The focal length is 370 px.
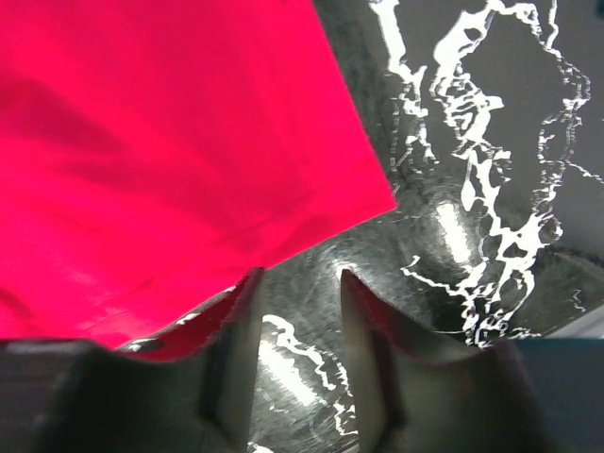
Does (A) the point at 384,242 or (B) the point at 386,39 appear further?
(A) the point at 384,242

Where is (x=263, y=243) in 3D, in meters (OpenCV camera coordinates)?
(-0.017, 0.005, 0.154)

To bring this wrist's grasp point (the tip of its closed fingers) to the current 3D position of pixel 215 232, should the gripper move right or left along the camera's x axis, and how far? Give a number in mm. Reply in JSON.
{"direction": "left", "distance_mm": 33}

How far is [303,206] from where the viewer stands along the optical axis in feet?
0.49

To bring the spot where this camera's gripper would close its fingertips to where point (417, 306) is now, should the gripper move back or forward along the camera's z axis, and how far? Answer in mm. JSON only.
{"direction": "forward", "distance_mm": 53}

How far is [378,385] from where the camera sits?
7.4 centimetres

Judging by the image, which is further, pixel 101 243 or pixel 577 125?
pixel 577 125

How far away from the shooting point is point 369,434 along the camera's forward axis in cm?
8.5

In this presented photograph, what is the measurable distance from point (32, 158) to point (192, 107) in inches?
2.04

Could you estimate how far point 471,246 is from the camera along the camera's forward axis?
191 millimetres

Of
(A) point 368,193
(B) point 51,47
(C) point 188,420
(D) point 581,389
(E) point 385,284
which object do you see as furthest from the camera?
(E) point 385,284

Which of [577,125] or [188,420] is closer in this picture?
[188,420]

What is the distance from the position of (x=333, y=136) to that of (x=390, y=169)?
1.23 inches

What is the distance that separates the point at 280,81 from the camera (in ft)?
0.41

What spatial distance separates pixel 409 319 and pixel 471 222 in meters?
0.11

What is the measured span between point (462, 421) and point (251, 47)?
0.11 m

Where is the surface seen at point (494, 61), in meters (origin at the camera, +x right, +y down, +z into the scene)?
(0.075, -0.067, 0.145)

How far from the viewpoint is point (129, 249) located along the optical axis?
13.7 centimetres

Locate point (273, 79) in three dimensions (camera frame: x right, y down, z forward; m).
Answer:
(-0.011, -0.050, 0.123)

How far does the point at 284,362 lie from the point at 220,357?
132mm

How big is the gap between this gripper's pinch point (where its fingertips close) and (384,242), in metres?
0.05

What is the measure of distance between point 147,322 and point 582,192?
0.737 ft

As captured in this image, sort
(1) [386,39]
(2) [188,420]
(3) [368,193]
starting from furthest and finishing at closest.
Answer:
1. (3) [368,193]
2. (1) [386,39]
3. (2) [188,420]

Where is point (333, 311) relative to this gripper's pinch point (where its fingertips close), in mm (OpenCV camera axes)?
(16, 22, 39)

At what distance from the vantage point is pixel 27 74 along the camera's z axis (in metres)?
0.10

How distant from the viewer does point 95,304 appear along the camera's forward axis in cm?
14.6

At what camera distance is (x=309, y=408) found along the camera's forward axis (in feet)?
0.73
